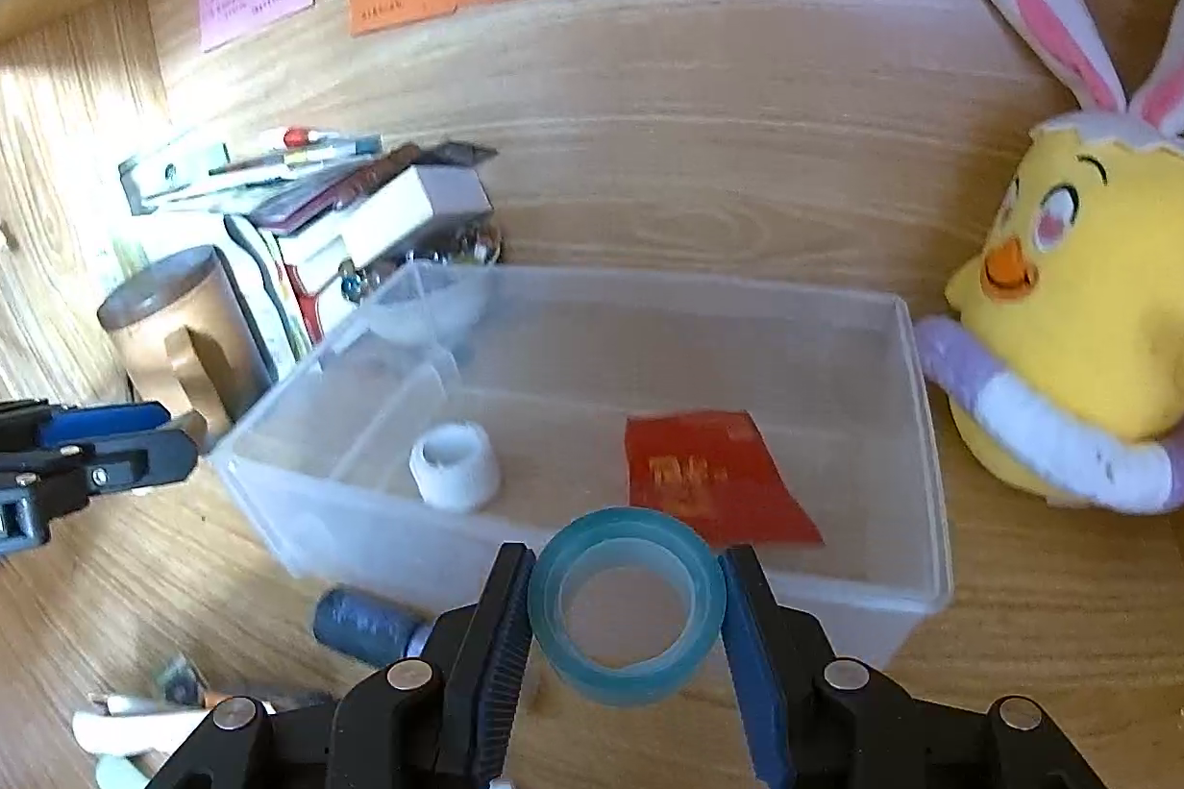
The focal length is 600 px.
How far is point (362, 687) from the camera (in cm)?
7.1
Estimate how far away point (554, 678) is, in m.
0.20
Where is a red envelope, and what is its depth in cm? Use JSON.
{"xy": [710, 477], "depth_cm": 21.1}
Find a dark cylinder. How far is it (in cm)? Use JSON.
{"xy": [369, 626], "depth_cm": 19.3}
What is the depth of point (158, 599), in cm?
22.8
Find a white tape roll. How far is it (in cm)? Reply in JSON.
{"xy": [456, 467], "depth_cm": 24.6}
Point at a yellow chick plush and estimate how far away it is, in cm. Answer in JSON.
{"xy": [1104, 328], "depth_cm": 16.1}
